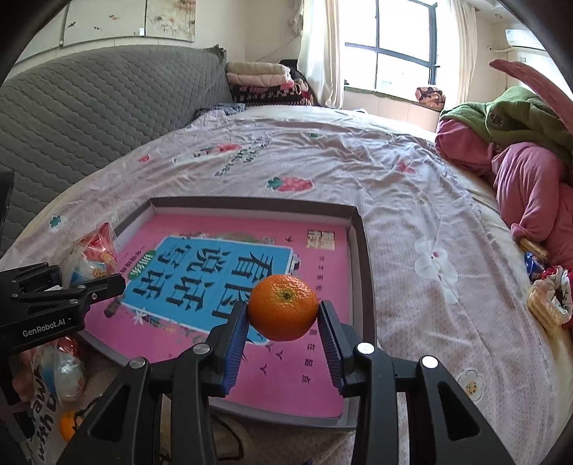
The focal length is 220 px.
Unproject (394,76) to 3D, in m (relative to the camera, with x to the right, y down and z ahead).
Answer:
(1.581, -2.492, 2.107)

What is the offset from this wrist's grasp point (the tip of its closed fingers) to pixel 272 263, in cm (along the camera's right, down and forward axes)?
(-1.3, -2.3, 8.9)

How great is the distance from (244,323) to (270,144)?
519 millimetres

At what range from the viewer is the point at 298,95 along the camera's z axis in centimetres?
148.0

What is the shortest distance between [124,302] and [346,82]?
3.06m

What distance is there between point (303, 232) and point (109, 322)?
0.24 metres

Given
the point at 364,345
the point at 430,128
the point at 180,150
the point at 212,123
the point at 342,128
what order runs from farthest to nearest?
1. the point at 430,128
2. the point at 212,123
3. the point at 342,128
4. the point at 180,150
5. the point at 364,345

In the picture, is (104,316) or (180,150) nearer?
(104,316)

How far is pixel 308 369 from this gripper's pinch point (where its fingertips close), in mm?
48

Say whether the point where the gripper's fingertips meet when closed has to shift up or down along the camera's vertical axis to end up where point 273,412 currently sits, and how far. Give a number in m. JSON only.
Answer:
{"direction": "down", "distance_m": 0.066}

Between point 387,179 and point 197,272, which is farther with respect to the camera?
point 387,179

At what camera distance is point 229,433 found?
8.2 cm

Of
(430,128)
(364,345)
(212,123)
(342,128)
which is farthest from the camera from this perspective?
(430,128)

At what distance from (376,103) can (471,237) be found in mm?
2641

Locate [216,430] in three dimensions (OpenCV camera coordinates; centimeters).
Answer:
(-3.5, 9.4, 8.2)

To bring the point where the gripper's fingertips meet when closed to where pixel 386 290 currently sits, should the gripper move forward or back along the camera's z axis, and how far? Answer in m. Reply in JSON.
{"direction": "forward", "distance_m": 0.061}

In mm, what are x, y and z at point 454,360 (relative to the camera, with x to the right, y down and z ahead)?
(145, 94, 128)

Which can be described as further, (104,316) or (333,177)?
(333,177)

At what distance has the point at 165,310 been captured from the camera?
17.2 centimetres

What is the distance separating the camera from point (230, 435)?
0.265ft

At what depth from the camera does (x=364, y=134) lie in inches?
24.44

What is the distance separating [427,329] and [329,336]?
128mm

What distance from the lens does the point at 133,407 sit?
0.04 metres

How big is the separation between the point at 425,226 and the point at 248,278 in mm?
251

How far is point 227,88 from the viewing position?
138.8cm

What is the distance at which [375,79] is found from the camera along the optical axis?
2226mm

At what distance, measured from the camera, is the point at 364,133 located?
0.62 meters
